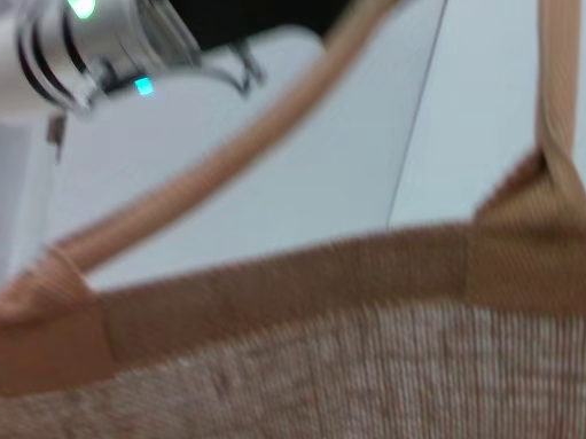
Along the viewing direction, how far away is point 209,119? -> Maybe 84.3 cm.
I need the actual distance from point 502,53 to point 205,234, not the on-screen one. -> I get 40.2 cm.
what's the real distance point 70,194 to point 460,30 -> roughly 50.0 cm
Less than 140 cm from the camera: is that where point 416,195 is? Yes or no? -> Yes.
How far does point 460,30 lie from the point of view of this shot? -> Point 460,30 sits about 83.3 cm away.
Measure how far point 209,119 and point 416,195 are from each other. -> approx 27.2 cm
point 205,234 further than 160 cm from cam
Yes or no? -> No.
Compute the depth of point 70,194 in camera coordinates. -> 81.4 cm, roughly.
